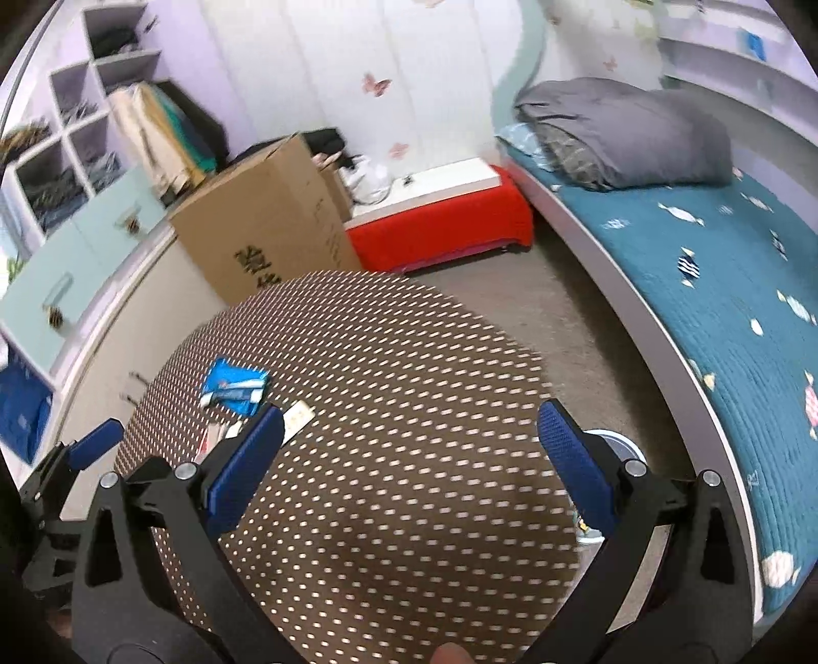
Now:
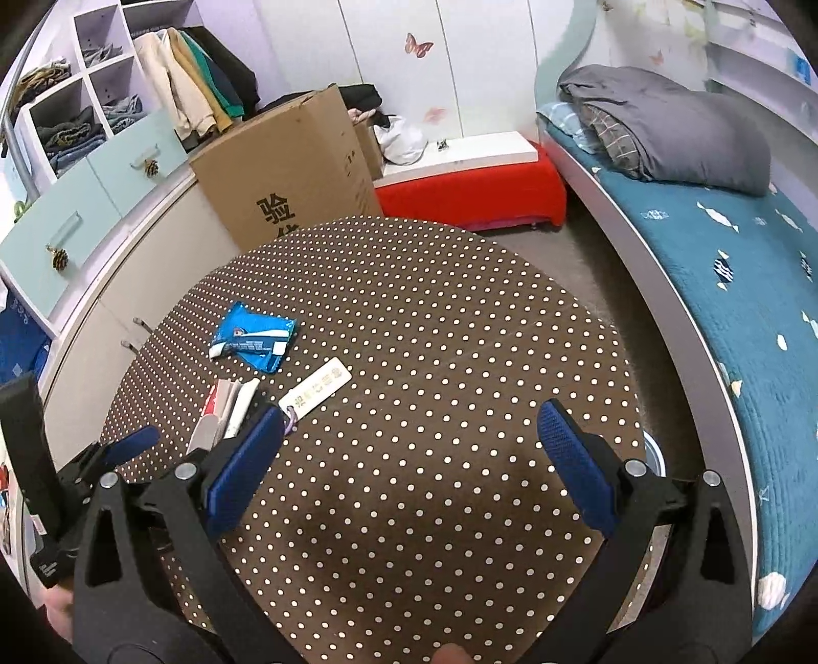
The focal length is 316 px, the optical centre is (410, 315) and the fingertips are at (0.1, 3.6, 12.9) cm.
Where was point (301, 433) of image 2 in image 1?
[278, 463]
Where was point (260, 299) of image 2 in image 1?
[240, 353]
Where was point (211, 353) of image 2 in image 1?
[202, 402]
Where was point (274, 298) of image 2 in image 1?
[251, 351]
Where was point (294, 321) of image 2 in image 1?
[267, 372]
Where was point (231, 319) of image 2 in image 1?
[216, 372]
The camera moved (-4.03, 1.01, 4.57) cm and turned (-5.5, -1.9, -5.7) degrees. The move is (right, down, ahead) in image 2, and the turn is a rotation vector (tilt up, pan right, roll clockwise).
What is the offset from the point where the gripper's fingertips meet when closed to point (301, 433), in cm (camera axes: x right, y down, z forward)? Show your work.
Match in image 1: (278, 463)
Lens distortion: too large to triangulate
Depth ≈ 20.1 cm
Right of the camera ≈ -7.6 cm
Down from the camera ≈ 8.2 cm
Offset = (right, down, depth) - fingertips = (-7.6, 8.2, 20.1) - (0.1, 3.6, 12.9) = (-7.7, 4.6, 7.2) cm
Is that point where the fingertips would close? no
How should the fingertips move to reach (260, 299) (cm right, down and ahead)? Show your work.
Match in image 1: (240, 353)
Lens distortion: too large to triangulate
Depth ≈ 31.4 cm
Right of the camera ≈ -16.1 cm
Down from the camera ≈ -1.8 cm
Offset = (right, down, depth) - fingertips = (-16.1, -1.8, 31.4) - (0.1, 3.6, 12.9) = (-16.2, -5.4, 18.5) cm
Is that point where the fingertips would close? no
